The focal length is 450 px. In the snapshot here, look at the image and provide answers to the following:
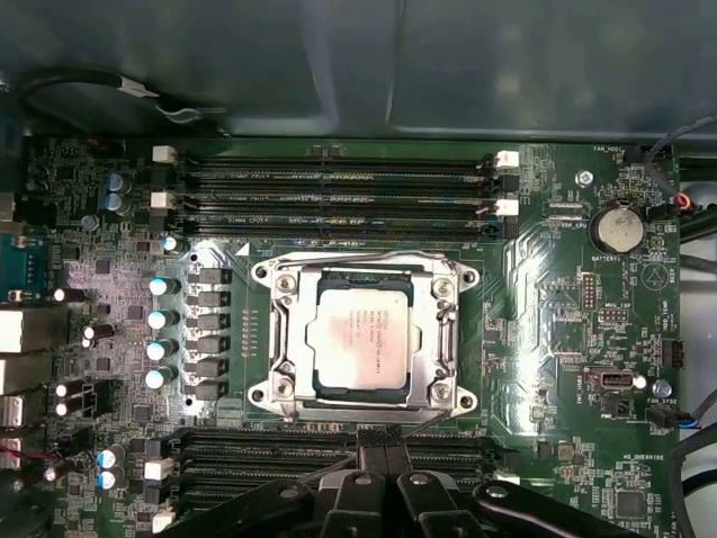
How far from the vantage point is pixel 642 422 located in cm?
19.9

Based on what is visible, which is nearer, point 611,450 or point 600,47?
point 600,47

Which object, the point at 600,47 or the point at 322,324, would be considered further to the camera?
the point at 322,324

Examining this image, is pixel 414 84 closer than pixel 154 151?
Yes

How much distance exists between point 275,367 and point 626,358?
0.16m

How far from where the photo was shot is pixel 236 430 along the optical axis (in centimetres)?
20.0

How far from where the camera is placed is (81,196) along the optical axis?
20.7cm

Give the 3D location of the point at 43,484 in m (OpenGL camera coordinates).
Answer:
(-0.145, -0.099, -0.201)

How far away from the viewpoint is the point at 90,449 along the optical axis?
201 mm

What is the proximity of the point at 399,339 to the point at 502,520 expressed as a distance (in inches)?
3.94

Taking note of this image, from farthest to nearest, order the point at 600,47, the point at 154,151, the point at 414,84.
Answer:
the point at 154,151
the point at 414,84
the point at 600,47

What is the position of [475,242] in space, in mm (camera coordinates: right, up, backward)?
(53, 12, -203)

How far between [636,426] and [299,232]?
0.575 feet

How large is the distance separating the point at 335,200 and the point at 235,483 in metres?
0.13

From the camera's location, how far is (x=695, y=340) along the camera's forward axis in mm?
213

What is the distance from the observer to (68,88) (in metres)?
0.16

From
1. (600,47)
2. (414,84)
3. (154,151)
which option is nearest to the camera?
(600,47)

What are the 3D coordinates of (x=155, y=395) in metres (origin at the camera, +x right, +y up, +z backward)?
(-0.093, -0.058, -0.202)

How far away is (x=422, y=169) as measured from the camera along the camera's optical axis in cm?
20.3

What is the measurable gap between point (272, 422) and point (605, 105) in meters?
0.19

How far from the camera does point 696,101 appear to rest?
0.17 metres

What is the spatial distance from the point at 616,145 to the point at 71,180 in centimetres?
25.5

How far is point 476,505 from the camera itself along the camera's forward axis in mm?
104
